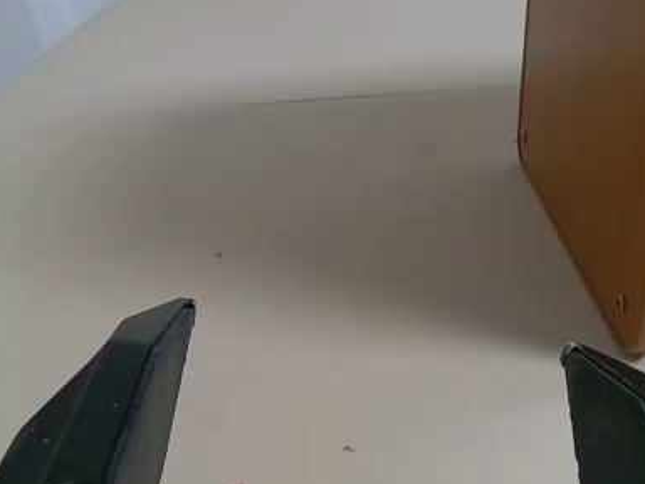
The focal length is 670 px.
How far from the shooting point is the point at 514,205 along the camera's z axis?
0.290m

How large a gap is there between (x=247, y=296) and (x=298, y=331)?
30mm

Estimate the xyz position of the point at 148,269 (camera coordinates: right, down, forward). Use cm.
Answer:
(-7.2, 1.2, 27.6)

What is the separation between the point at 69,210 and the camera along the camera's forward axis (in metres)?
0.324

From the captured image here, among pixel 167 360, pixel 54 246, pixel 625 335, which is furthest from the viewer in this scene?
pixel 54 246

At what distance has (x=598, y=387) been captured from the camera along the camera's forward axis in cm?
9.3

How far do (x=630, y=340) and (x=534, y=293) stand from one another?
0.135 ft

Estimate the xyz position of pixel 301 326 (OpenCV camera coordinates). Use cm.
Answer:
(-0.7, 3.0, 23.6)

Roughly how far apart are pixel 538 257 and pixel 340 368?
95 mm

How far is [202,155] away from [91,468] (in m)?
0.306

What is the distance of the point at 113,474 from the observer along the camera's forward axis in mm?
66

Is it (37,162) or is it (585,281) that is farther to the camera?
(37,162)

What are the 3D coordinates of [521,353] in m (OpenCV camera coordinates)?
(0.065, 0.037, 0.214)

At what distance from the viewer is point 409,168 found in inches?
12.77

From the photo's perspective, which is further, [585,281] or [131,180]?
[131,180]

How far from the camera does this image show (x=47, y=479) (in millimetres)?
65

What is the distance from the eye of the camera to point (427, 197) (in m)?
0.302

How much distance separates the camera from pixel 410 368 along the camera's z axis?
0.700 feet

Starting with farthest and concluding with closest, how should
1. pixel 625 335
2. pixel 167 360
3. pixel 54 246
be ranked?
1. pixel 54 246
2. pixel 625 335
3. pixel 167 360

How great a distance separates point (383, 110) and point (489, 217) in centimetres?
12.4

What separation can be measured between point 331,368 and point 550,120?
0.143m

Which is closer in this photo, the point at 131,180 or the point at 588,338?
the point at 588,338

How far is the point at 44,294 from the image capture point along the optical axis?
0.267 m
